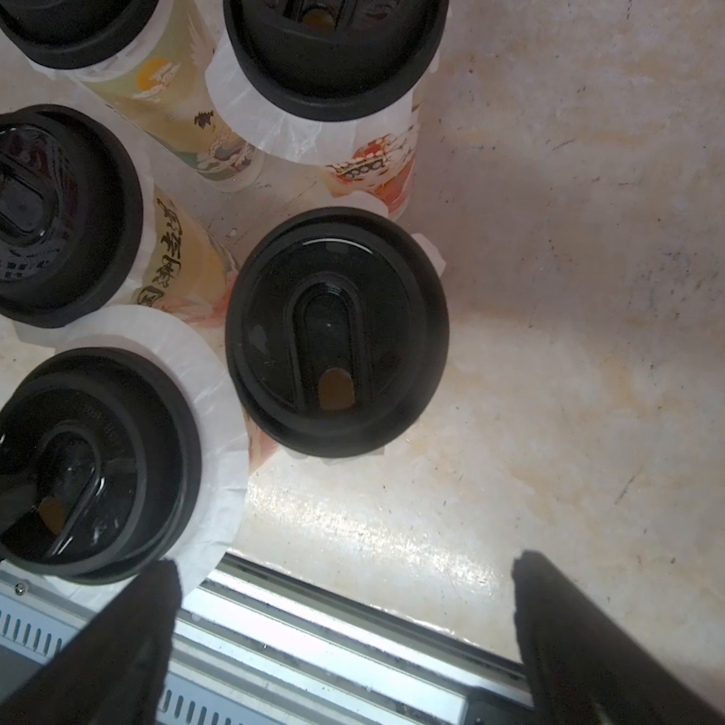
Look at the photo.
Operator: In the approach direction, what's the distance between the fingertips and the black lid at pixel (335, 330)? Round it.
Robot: about 8 cm
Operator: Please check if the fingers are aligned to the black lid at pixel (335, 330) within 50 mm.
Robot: yep
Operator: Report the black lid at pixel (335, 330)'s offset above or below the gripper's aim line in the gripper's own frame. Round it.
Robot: 3 cm up
